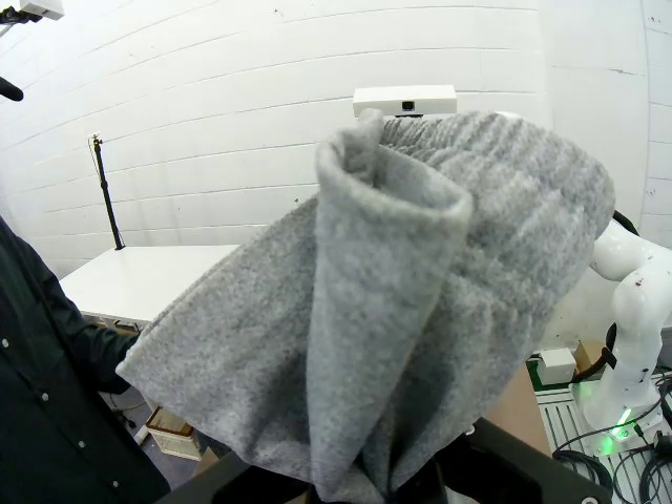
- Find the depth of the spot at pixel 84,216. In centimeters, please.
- About 195.2 centimeters
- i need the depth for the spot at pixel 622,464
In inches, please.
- About 21.6 inches
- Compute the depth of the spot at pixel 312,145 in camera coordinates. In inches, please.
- About 63.7 inches
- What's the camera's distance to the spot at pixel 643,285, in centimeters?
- About 50.0 centimeters
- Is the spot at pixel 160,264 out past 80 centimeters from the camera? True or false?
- True
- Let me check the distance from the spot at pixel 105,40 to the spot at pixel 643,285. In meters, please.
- About 2.355 meters
